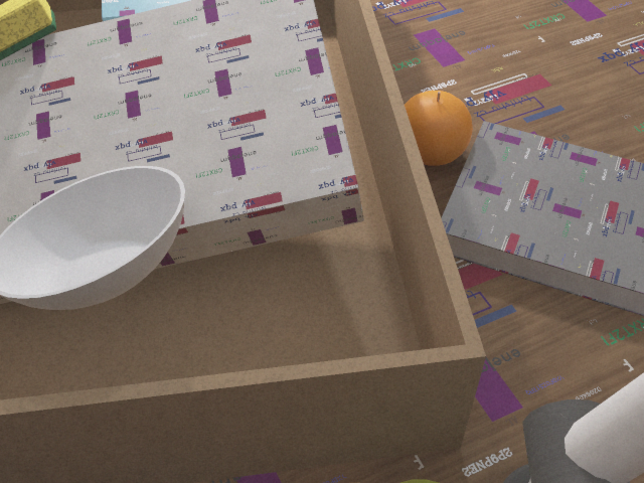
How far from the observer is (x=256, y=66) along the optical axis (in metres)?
0.692

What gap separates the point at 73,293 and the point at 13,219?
16.0 centimetres

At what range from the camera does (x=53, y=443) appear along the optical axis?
54.2 cm

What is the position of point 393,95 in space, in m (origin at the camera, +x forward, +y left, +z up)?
(0.705, -0.058, 0.119)

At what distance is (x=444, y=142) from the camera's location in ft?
2.555

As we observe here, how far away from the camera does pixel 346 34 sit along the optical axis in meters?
0.882

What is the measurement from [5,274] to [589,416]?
0.391 metres

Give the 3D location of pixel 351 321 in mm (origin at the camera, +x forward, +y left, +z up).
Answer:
(700, -24, -65)

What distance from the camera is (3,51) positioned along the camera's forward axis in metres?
0.722

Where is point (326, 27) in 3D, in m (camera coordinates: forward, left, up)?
(0.962, -0.005, 0.237)

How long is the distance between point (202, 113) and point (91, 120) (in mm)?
92

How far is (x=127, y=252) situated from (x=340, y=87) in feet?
1.181

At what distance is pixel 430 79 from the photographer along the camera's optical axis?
0.908 m

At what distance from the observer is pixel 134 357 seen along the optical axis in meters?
0.675

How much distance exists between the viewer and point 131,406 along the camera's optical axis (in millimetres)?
523

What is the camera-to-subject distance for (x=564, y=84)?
906mm
